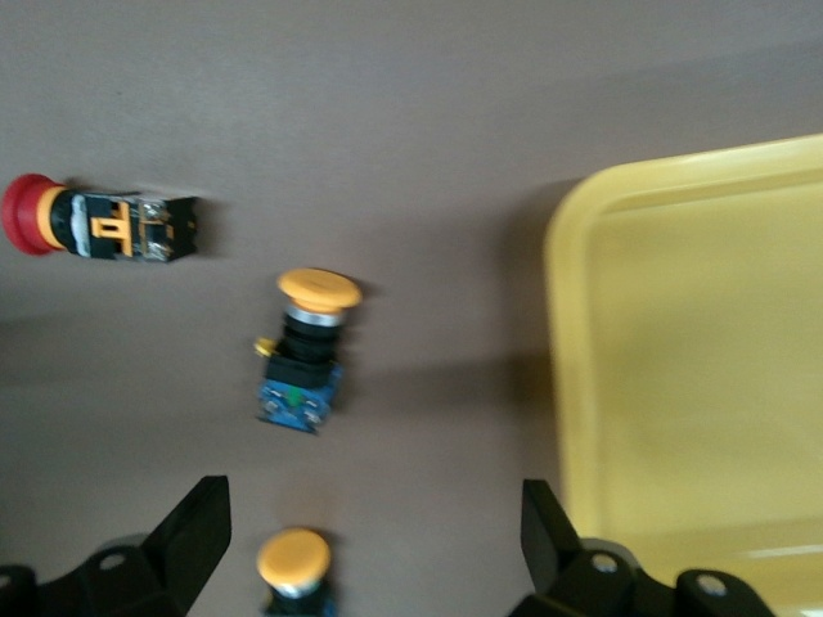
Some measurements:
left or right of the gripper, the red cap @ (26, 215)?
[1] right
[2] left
[2]
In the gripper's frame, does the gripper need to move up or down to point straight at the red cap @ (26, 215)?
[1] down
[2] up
[2]
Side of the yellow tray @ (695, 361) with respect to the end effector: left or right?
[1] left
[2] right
[2]
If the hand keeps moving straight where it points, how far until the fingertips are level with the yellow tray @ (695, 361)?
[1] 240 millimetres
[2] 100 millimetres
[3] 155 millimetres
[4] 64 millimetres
[2]
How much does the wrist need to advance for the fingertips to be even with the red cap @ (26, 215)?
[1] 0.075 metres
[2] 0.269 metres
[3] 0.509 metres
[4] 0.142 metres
[1]
